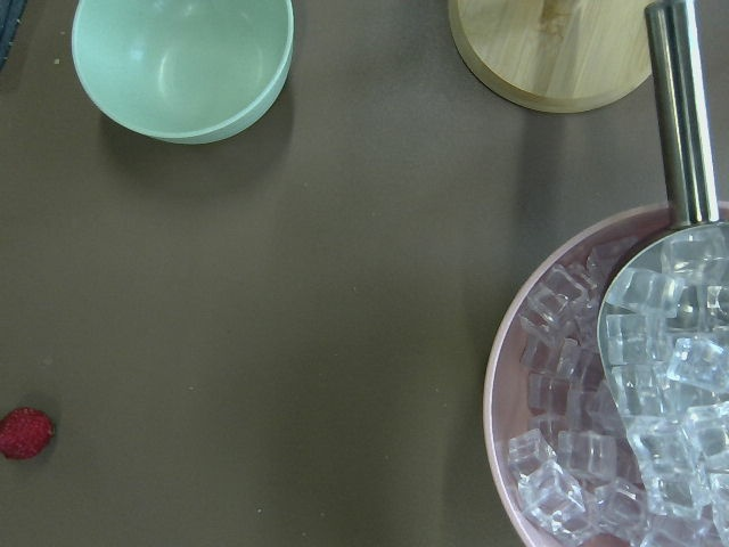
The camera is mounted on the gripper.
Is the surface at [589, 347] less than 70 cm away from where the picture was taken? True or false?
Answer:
True
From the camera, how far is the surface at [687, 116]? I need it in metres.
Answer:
0.220 m
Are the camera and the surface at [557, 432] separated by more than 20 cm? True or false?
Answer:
True
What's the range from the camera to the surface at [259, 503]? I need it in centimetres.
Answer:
33.6 cm
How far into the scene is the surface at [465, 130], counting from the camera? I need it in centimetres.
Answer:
35.8 cm
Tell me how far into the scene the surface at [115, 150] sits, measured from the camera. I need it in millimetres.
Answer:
369 mm
